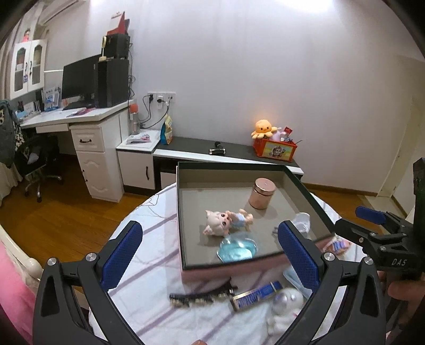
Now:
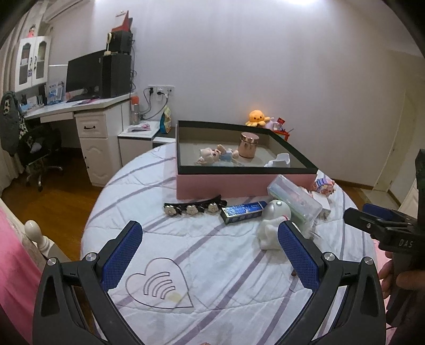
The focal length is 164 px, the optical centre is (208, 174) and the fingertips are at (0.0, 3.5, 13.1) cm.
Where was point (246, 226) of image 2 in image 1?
[255, 312]
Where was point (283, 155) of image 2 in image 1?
[303, 216]
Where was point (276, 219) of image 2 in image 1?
[288, 316]
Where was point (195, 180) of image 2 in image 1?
[203, 272]
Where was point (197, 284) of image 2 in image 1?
out of view
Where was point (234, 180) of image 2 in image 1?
[247, 266]
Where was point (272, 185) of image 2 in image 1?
[288, 271]
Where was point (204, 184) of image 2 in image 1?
[212, 273]
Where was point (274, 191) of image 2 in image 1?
[289, 276]
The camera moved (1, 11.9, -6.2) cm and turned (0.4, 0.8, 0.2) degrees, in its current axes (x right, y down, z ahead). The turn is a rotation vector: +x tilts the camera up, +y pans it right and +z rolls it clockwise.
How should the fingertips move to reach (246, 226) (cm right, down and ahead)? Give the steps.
Same point in image 1: (255, 312)
Lens distortion: too large to triangulate
Depth by eye ≈ 22.2 cm
Right of the camera ≈ 5.4 cm
Down from the camera ≈ 7.4 cm
Offset = (right, down, depth) - fingertips = (5.4, 7.4, 22.2) - (0.0, 3.5, 13.1) = (5.4, 3.9, 9.1) cm
Between the fingers? no
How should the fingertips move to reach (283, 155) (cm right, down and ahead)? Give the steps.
Same point in image 1: (303, 216)
Lens distortion: too large to triangulate
Depth by eye ≈ 32.3 cm
Right of the camera ≈ 16.0 cm
Down from the camera ≈ -4.1 cm
Offset = (right, down, depth) - fingertips = (16.0, -4.1, 32.3) - (0.0, 3.5, 13.1) = (16.0, -7.6, 19.2) cm
Between the fingers? no
